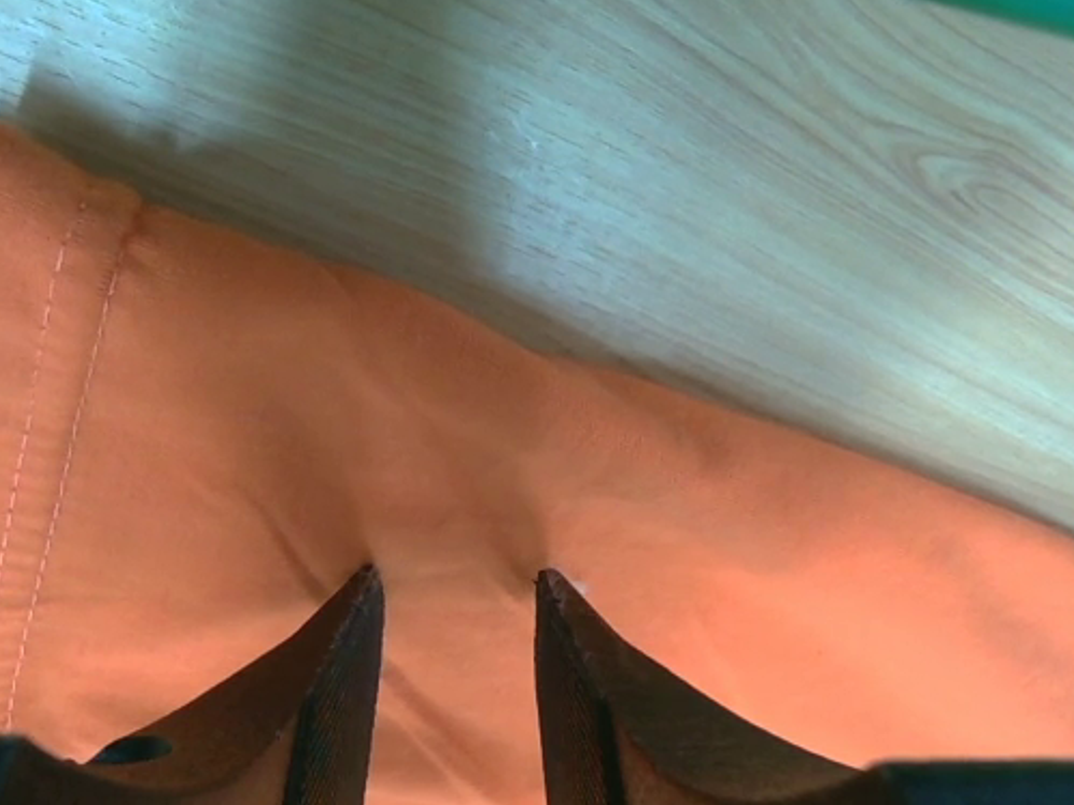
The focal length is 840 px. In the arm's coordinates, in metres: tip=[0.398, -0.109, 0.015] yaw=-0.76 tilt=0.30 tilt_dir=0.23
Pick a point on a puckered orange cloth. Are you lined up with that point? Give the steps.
Puckered orange cloth: pixel (403, 427)
Spot straight below the gripper: (453, 578)
Offset right in the image ≈ -0.007 m
Offset up in the image ≈ 0.033 m
Image right, in the arm's axes = (cos(yaw), sin(yaw)) = (cos(-0.76), sin(-0.76)) = (0.725, -0.689)
Image up, in the arm's axes = (-sin(yaw), cos(yaw)) = (0.689, 0.725)
Move = offset right · image right + offset up · image up = -0.007 · (0.725, -0.689) + 0.033 · (0.689, 0.725) = (0.018, 0.029) m
New position = tip + move = (0.398, -0.109) + (0.018, 0.029) = (0.416, -0.080) m
Length of the move = √(0.018² + 0.029²) = 0.034 m
Lined up (within 0.02 m)? 0.034 ≥ 0.02, so no
